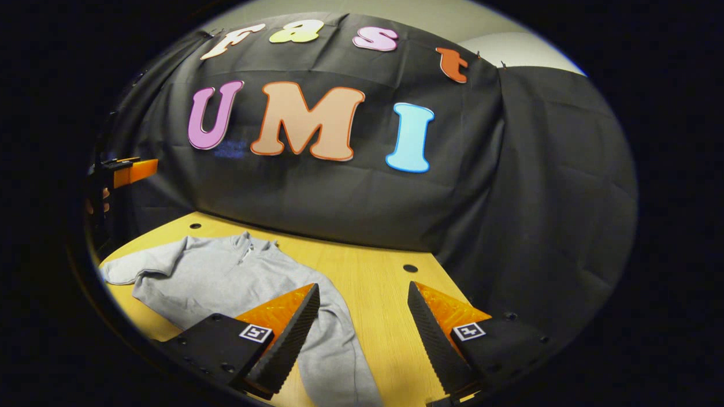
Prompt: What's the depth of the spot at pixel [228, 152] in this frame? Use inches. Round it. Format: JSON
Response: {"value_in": 21}

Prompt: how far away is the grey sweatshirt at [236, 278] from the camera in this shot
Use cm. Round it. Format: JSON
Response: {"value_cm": 34}

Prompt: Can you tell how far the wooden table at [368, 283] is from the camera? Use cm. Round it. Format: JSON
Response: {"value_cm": 47}

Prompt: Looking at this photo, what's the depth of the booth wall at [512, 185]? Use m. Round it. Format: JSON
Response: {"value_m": 0.59}

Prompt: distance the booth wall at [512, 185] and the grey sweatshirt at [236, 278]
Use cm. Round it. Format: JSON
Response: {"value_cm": 103}

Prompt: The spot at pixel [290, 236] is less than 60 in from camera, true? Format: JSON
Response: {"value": true}

